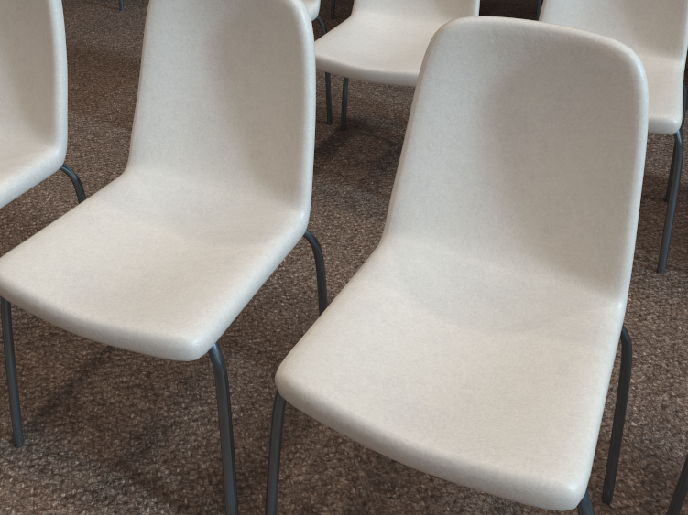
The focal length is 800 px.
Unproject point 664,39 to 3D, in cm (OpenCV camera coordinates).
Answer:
(94, -63, 233)

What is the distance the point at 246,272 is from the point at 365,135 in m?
1.60

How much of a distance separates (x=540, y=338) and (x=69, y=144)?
2032mm

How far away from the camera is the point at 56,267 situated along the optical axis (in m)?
1.43

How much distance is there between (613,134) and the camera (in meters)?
1.31

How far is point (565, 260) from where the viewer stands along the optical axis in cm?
143

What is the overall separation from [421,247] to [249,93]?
0.46 metres

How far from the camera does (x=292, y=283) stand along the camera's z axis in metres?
2.20

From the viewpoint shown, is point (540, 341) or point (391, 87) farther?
point (391, 87)

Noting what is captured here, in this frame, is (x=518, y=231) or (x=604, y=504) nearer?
(x=518, y=231)

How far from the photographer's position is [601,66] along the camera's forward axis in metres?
1.27

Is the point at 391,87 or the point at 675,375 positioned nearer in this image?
the point at 675,375

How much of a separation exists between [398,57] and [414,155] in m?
1.00

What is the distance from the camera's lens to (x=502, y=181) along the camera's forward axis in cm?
145

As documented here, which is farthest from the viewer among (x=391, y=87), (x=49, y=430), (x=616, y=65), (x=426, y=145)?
(x=391, y=87)

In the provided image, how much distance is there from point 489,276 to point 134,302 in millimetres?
617

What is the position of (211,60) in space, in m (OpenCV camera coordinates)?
(-0.27, -0.40, 1.60)

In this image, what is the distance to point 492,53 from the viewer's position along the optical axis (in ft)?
4.43

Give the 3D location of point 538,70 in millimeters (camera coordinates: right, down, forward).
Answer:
(329, -313, 1340)

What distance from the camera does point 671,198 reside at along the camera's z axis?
217 centimetres

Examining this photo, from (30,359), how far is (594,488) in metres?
1.25

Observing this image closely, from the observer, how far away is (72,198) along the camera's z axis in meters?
2.51

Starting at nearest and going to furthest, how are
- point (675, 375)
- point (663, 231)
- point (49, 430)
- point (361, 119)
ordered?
point (49, 430) → point (675, 375) → point (663, 231) → point (361, 119)
